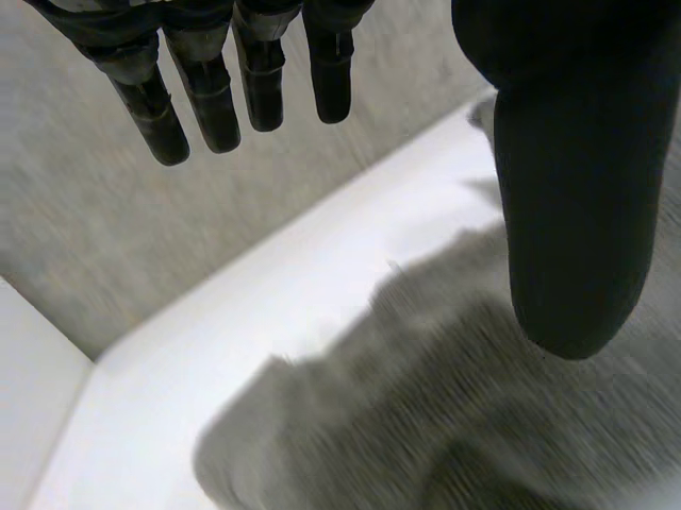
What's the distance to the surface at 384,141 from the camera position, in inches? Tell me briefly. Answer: From the lens, the surface at 384,141 is about 29.3 inches away.
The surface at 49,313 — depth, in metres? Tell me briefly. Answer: The surface at 49,313 has a depth from the camera of 0.643 metres.
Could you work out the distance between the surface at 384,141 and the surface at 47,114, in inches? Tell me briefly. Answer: The distance from the surface at 384,141 to the surface at 47,114 is 20.3 inches.
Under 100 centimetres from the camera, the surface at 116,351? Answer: yes
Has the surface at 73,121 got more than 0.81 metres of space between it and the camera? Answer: no
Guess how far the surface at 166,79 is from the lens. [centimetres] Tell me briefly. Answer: Looking through the camera, the surface at 166,79 is about 61.1 centimetres away.
